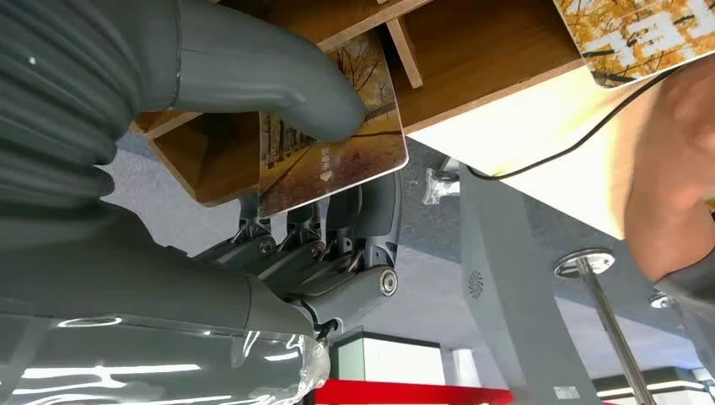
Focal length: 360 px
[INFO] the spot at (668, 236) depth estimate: 14.4 inches
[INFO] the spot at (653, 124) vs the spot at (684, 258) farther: the spot at (684, 258)
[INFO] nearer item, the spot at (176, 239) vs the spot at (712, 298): the spot at (712, 298)
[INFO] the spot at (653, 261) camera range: 15.9 inches
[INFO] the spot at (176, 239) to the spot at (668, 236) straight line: 76.8 inches
